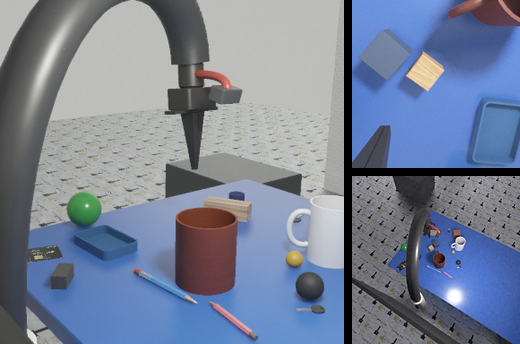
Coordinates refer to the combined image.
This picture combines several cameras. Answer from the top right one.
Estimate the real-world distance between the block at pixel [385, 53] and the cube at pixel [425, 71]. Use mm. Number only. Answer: 53
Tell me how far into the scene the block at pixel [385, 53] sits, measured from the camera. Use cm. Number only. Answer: 21.0
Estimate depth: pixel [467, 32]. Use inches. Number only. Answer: 9.8
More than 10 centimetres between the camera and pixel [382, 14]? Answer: Yes
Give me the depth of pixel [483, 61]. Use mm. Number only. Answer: 263
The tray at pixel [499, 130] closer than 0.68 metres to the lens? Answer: Yes
